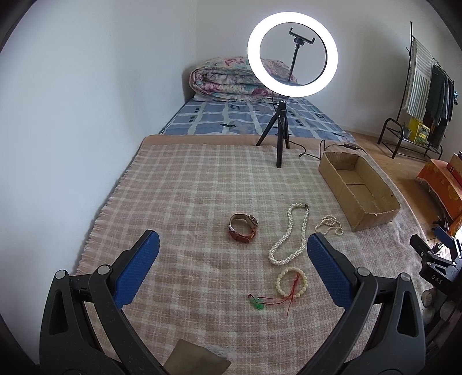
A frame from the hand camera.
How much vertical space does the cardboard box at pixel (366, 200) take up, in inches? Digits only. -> 2.7
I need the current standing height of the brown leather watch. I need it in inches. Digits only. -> 0.7
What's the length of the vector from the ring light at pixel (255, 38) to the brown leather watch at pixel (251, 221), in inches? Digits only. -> 17.2
